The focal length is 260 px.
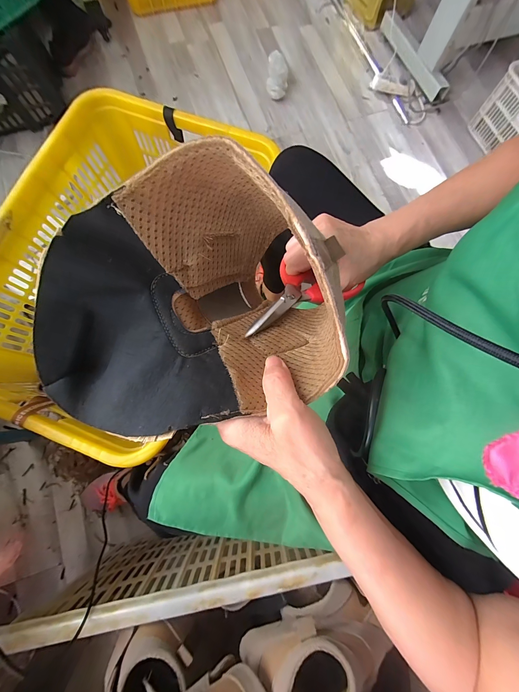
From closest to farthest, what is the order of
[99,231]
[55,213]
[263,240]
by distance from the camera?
1. [99,231]
2. [263,240]
3. [55,213]

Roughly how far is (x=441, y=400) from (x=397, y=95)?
158.4cm

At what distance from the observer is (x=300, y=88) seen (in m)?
1.169

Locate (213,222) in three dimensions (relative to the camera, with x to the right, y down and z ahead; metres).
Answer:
(-0.036, -0.097, 0.205)

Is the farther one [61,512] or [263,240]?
[61,512]

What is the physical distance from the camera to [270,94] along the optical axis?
1.135 m

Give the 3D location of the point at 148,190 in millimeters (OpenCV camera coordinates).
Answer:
(-72, -102, 170)

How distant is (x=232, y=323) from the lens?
227 millimetres

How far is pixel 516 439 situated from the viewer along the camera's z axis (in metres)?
0.101

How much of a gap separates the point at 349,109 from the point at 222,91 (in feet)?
1.916

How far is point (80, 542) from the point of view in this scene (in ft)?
2.536

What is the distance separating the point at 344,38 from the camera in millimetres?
1285

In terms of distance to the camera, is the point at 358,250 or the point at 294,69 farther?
the point at 294,69

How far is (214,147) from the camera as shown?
0.523 ft

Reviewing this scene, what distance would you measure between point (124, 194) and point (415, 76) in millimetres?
1646

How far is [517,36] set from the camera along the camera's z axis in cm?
105.4

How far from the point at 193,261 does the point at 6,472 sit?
3.509ft

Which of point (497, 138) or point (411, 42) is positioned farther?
point (411, 42)

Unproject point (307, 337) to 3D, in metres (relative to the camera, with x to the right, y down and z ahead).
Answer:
(0.043, -0.007, 0.231)

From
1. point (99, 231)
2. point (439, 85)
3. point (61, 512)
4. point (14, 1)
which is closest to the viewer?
point (99, 231)

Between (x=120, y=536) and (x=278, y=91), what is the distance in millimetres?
1795

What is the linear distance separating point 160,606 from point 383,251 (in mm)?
570

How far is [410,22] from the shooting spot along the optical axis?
4.062 ft
